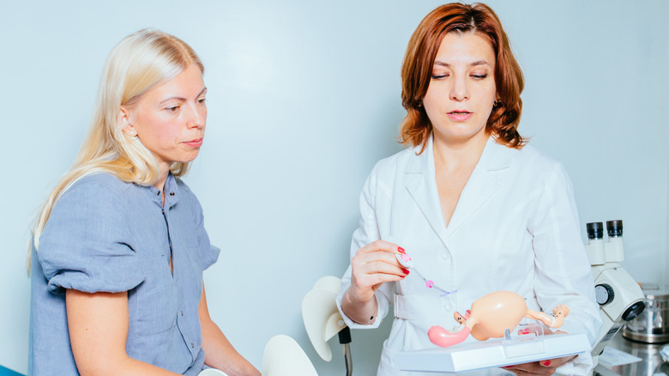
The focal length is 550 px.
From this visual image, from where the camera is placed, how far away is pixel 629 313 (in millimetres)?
1674

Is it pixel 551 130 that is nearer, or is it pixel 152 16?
pixel 152 16

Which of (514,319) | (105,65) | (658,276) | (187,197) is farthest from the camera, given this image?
(658,276)

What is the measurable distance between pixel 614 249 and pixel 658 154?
2.51 ft

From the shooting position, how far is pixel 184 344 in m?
1.29

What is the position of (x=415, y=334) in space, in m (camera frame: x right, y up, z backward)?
(0.19, -0.35, -1.32)

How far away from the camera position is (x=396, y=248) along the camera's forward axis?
114cm

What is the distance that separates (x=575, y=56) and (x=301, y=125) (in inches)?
43.9

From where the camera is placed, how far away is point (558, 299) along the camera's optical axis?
1.21m

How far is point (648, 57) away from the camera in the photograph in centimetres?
221

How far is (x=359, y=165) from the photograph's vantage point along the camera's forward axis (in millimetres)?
1925

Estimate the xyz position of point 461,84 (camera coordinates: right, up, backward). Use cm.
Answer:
(29, 23, -125)

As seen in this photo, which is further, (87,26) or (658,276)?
(658,276)

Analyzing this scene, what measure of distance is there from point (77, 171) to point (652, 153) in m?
2.17

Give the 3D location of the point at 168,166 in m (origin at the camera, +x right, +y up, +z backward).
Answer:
(-0.39, 0.05, -1.29)

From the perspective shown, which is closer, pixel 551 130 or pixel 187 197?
pixel 187 197

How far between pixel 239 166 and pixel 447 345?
106 cm

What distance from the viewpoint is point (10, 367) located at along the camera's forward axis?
1.64m

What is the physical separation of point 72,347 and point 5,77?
3.00 ft

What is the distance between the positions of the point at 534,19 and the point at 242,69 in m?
1.11

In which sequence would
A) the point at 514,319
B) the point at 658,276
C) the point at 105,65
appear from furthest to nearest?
the point at 658,276 > the point at 105,65 > the point at 514,319

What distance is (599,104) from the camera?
2168mm

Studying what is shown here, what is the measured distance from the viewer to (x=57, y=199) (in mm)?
1108
